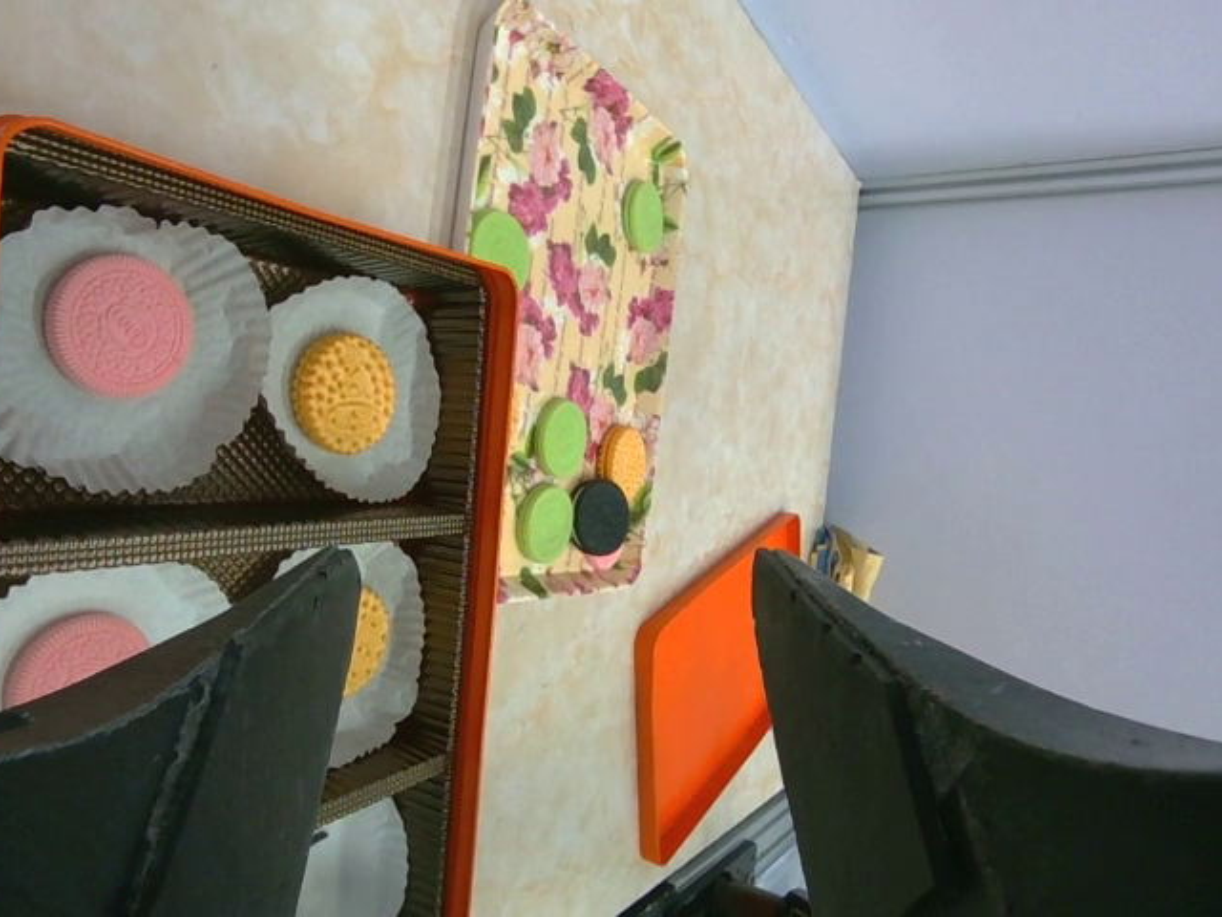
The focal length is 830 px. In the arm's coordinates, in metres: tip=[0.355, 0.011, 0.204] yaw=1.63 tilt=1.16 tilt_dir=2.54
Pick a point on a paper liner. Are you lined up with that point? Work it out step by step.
Paper liner: pixel (119, 444)
Spot straight below the gripper: (87, 502)
Error right in the picture ≈ 0.013 m
Error up in the picture ≈ 0.016 m
Picture right, in the arm's axes = (cos(yaw), sin(yaw)) = (cos(1.63), sin(1.63)) = (-0.059, 0.998)
Picture up, in the arm's axes = (-sin(yaw), cos(yaw)) = (-0.998, -0.059)
Move = error right × picture right + error up × picture up = 0.013 × (-0.059, 0.998) + 0.016 × (-0.998, -0.059) = (-0.017, 0.012) m
Goal = tip + move = (0.355, 0.011) + (-0.017, 0.012) = (0.338, 0.023) m
Length of the move = √((-0.017)² + 0.012²) = 0.021 m
Lined up (within 0.02 m)? 0.021 ≥ 0.02, so no
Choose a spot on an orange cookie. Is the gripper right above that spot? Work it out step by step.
Orange cookie: pixel (344, 386)
Spot straight below the gripper: (87, 502)
Error right in the picture ≈ 0.099 m
Error up in the picture ≈ 0.036 m
Picture right, in the arm's axes = (cos(yaw), sin(yaw)) = (cos(1.63), sin(1.63)) = (-0.059, 0.998)
Picture up, in the arm's axes = (-sin(yaw), cos(yaw)) = (-0.998, -0.059)
Move = error right × picture right + error up × picture up = 0.099 × (-0.059, 0.998) + 0.036 × (-0.998, -0.059) = (-0.042, 0.097) m
Goal = tip + move = (0.355, 0.011) + (-0.042, 0.097) = (0.313, 0.108) m
Length of the move = √((-0.042)² + 0.097²) = 0.106 m
Lined up (within 0.02 m)? 0.106 ≥ 0.02, so no
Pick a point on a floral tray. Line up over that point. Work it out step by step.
Floral tray: pixel (564, 138)
Spot straight below the gripper: (87, 502)
Error right in the picture ≈ 0.265 m
Error up in the picture ≈ 0.178 m
Picture right, in the arm's axes = (cos(yaw), sin(yaw)) = (cos(1.63), sin(1.63)) = (-0.059, 0.998)
Picture up, in the arm's axes = (-sin(yaw), cos(yaw)) = (-0.998, -0.059)
Move = error right × picture right + error up × picture up = 0.265 × (-0.059, 0.998) + 0.178 × (-0.998, -0.059) = (-0.193, 0.254) m
Goal = tip + move = (0.355, 0.011) + (-0.193, 0.254) = (0.162, 0.265) m
Length of the move = √((-0.193)² + 0.254²) = 0.319 m
Lined up before moving (within 0.02 m)? 0.319 ≥ 0.02, so no
